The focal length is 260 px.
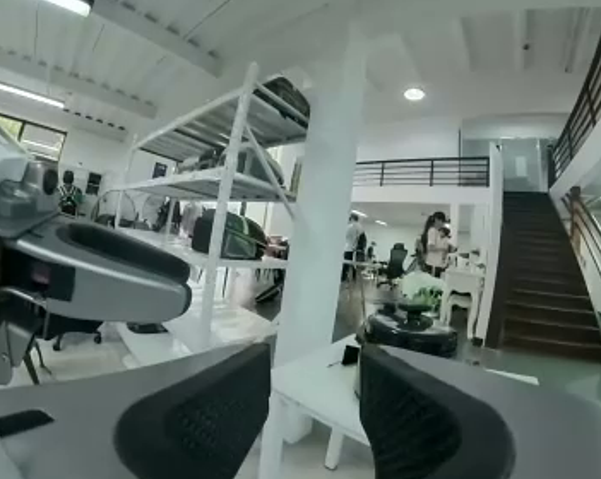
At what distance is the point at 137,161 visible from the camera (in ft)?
16.614

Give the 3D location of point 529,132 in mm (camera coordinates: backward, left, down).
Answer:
(-5346, -6407, -2908)

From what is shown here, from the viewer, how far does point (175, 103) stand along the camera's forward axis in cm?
334.1

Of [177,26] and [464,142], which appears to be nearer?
[177,26]

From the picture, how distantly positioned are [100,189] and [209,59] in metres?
3.941

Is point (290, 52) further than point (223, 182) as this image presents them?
Yes

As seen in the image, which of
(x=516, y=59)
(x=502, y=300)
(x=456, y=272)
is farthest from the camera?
(x=516, y=59)

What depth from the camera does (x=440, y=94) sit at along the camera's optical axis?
6.239 metres

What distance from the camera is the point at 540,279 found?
8.962 feet

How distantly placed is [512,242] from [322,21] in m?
2.797

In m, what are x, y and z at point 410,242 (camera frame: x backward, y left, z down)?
(-7.147, -3.178, 0.099)

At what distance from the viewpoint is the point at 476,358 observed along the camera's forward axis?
2.072m

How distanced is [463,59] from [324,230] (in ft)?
23.187

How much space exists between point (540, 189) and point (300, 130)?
7.249m

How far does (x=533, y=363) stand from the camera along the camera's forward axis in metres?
1.800

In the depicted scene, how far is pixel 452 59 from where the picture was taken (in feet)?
16.809

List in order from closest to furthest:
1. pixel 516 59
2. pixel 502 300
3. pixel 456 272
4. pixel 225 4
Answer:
pixel 225 4 → pixel 502 300 → pixel 456 272 → pixel 516 59

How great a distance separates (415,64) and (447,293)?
20.460ft

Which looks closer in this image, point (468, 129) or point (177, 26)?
point (177, 26)

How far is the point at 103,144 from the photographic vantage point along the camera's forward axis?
14.854 ft

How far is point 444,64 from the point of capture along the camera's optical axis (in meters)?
5.432

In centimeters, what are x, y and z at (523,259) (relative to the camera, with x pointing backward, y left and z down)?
(-319.7, -339.0, 35.8)

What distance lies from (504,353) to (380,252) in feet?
18.069
